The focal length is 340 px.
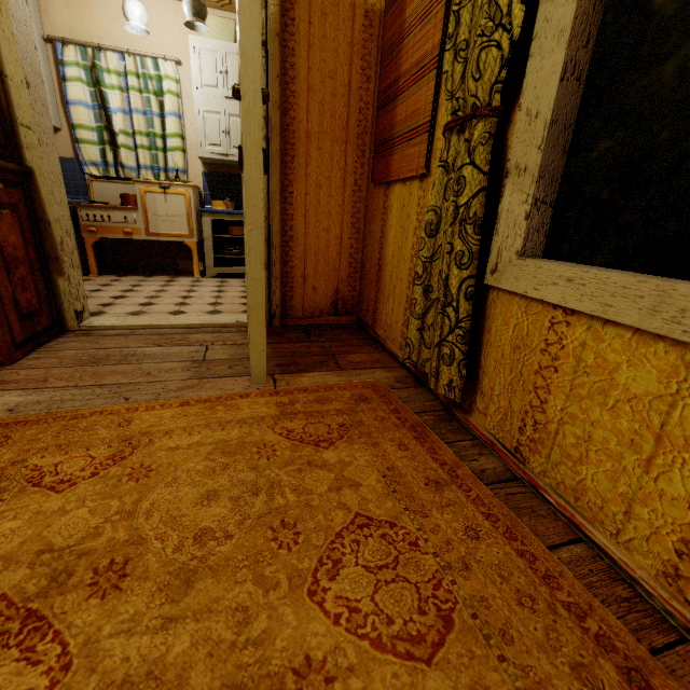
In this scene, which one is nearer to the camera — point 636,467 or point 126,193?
point 636,467

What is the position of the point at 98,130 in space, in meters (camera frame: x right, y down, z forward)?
(-2.82, -2.45, 3.94)

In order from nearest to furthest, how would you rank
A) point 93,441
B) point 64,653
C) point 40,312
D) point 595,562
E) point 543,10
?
point 64,653
point 595,562
point 543,10
point 93,441
point 40,312

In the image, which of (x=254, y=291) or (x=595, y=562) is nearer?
(x=595, y=562)

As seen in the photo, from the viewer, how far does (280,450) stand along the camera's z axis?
121cm

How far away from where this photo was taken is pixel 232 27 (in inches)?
145

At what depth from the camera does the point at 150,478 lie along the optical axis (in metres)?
1.05

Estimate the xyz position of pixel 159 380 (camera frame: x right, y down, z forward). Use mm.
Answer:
(-907, 171, 1682)

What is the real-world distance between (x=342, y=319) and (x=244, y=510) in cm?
196

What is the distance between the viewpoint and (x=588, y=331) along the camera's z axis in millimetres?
923

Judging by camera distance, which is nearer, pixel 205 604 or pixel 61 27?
pixel 205 604

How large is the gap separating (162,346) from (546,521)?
2071 mm

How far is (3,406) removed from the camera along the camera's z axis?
54.6 inches

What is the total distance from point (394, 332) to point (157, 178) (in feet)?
12.7

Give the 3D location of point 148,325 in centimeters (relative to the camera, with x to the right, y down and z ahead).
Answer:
(-135, -14, 237)

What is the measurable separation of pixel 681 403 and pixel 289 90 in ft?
8.09

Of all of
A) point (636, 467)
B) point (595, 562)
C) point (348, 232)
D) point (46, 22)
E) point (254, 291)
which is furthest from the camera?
point (46, 22)

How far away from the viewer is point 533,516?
1020 mm

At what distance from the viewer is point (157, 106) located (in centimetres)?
402

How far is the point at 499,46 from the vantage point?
3.44 ft

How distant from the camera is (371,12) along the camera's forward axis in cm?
213

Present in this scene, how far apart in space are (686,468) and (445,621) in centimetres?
60

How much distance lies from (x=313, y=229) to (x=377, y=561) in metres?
2.15
